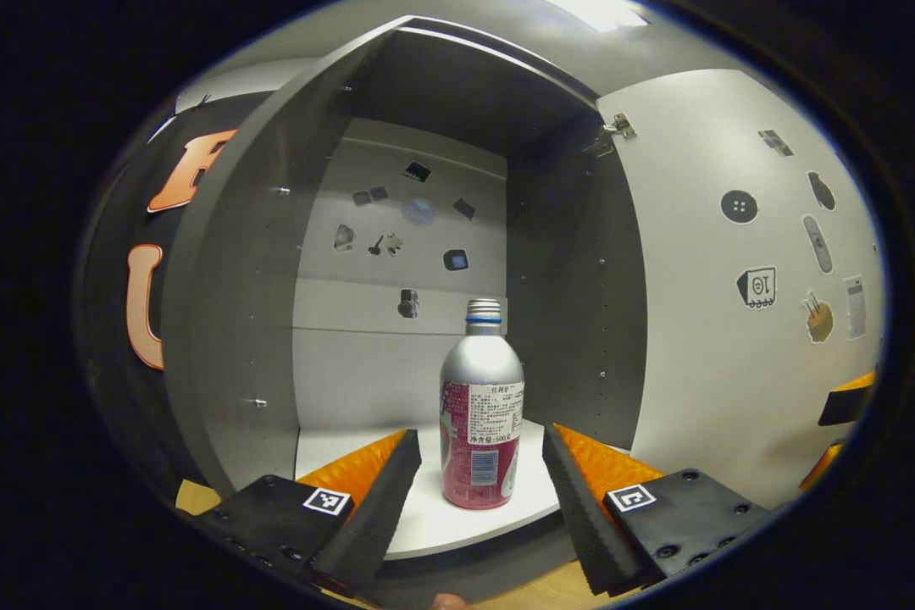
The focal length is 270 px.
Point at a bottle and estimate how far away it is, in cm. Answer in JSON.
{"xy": [481, 401], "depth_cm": 17.4}
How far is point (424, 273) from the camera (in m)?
0.415
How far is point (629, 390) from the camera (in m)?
0.264
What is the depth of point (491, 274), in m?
0.477
